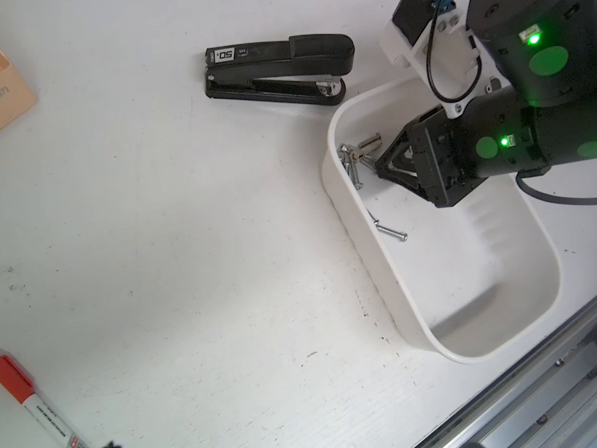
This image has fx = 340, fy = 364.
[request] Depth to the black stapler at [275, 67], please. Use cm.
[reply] 34.1 cm.
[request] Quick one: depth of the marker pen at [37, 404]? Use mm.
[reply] 269 mm.
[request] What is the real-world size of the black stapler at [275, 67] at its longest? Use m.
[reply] 0.147 m.
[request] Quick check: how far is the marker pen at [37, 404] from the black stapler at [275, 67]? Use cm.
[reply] 34.8 cm.
